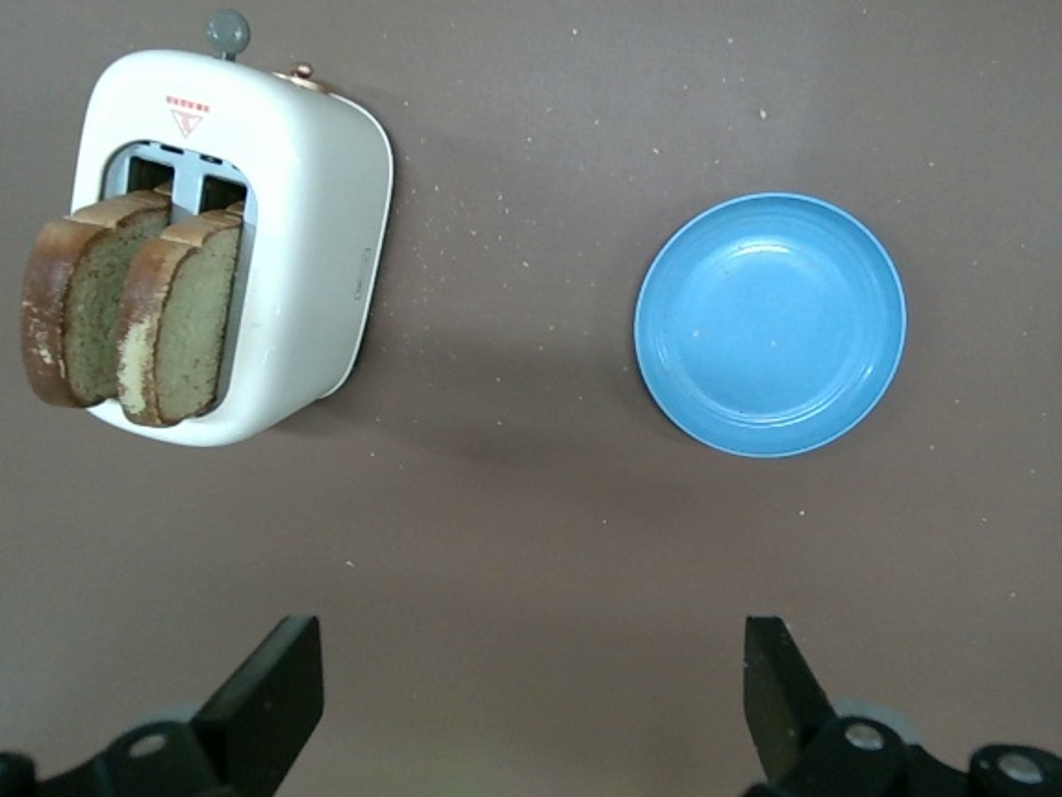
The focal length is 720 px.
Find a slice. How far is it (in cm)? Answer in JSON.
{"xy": [82, 254], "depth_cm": 33.4}
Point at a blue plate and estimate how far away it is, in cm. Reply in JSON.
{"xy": [770, 310], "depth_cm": 54.2}
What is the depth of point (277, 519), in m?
0.60
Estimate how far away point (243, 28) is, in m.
0.39
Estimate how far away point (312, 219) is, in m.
0.41
